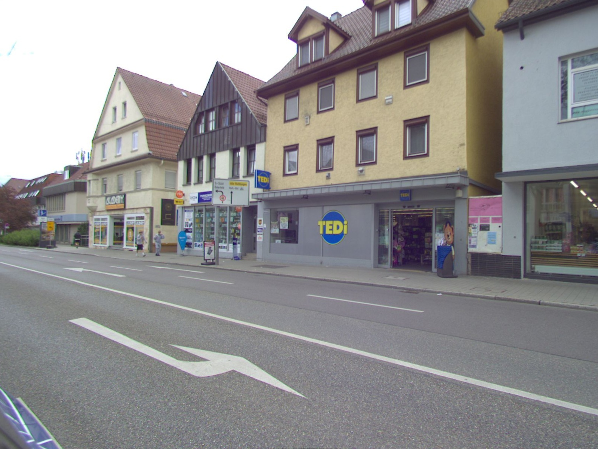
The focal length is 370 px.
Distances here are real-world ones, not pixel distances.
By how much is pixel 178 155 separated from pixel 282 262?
40.1ft

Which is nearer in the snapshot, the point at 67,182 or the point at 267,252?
the point at 267,252

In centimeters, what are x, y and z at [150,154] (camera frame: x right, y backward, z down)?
(-1094, -2794, -504)

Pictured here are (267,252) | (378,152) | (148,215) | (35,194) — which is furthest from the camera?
(35,194)

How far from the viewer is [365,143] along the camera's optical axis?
15.7m

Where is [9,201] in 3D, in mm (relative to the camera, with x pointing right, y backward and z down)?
(-42601, -56242, -3230)

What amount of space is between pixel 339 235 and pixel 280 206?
12.8 feet

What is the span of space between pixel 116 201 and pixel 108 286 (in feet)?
80.4

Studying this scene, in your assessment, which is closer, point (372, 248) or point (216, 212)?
point (372, 248)

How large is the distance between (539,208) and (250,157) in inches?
567

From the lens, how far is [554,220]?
43.8 feet

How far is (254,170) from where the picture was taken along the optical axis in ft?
69.2

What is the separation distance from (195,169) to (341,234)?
12.5m

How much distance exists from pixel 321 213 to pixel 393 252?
12.4 ft

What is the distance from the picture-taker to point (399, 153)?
1447 centimetres

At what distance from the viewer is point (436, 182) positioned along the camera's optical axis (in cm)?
1251

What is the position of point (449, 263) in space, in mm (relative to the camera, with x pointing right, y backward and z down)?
(4967, -12137, 1239)

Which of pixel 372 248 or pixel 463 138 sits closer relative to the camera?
pixel 463 138

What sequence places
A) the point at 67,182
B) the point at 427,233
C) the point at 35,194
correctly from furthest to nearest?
the point at 35,194
the point at 67,182
the point at 427,233

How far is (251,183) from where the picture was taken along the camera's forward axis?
2042cm

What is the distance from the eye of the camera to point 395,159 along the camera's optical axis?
14.6m

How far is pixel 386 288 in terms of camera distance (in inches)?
424

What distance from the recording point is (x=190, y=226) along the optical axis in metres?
24.9
